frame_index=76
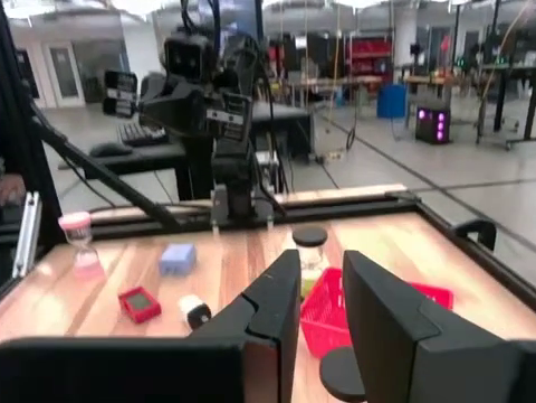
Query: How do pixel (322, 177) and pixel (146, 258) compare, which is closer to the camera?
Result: pixel (146, 258)
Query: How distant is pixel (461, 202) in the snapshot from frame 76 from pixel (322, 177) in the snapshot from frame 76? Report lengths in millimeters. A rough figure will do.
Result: approximately 1291 mm
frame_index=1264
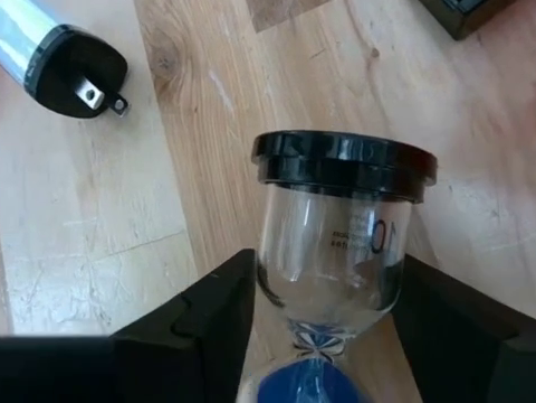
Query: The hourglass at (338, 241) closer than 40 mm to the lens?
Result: no
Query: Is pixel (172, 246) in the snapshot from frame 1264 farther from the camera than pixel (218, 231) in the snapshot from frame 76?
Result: no
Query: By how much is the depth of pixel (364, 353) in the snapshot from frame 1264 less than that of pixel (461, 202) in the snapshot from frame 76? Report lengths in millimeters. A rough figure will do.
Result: 2834 mm
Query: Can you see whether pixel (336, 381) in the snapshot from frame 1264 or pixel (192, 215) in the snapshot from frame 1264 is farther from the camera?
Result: pixel (192, 215) in the snapshot from frame 1264
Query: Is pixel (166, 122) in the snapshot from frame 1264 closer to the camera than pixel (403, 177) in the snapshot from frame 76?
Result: yes
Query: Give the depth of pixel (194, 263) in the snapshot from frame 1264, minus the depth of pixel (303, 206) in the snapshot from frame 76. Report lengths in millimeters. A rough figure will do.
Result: -657 mm
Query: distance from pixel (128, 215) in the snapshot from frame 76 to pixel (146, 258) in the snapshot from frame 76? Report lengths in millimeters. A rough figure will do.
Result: approximately 198 mm
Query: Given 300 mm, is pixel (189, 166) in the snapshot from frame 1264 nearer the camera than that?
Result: yes
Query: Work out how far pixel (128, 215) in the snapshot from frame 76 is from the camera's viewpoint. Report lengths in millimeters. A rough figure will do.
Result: approximately 804 mm
